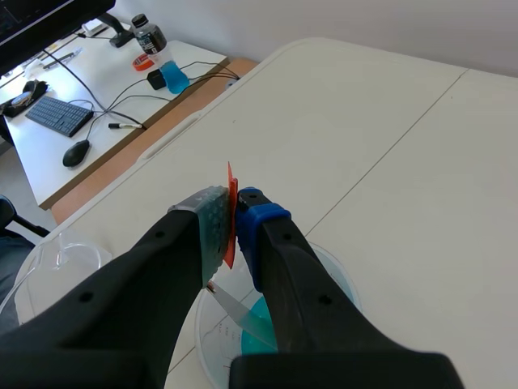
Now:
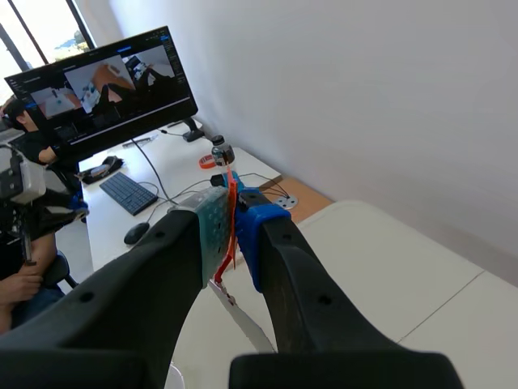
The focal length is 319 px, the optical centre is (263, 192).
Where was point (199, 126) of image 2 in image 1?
[126, 27]
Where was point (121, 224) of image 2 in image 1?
[57, 148]
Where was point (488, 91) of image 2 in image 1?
out of view
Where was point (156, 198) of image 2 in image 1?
[92, 112]
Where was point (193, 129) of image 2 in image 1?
[120, 30]
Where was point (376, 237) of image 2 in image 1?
[335, 68]
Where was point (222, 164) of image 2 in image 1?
[154, 54]
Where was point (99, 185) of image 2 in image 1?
[24, 115]
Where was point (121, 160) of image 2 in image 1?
[44, 83]
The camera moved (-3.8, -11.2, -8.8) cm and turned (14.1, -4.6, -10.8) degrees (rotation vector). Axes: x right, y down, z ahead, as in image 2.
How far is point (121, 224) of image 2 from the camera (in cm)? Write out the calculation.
In image 1: (57, 148)
Lens distortion: small
Corrected for the turn = (57, 148) rotated by (-14.1, 4.6, 10.8) degrees = (98, 193)
Disparity in y = 193 - 224 = -31 px
Pixels from centre = 193 - 192 = 1 px
Depth = (focal length * move down - pixels from centre * move ahead) / disparity = (319 * (-11.2) - 1 * (-8.8)) / (-31) = (-3572.8 - (-8.8)) / (-31) = -3564 / (-31) = 115.0 cm
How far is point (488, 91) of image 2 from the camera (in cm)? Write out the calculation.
In image 1: out of view, so can't triangulate
Estimated depth ~ 45.9 cm
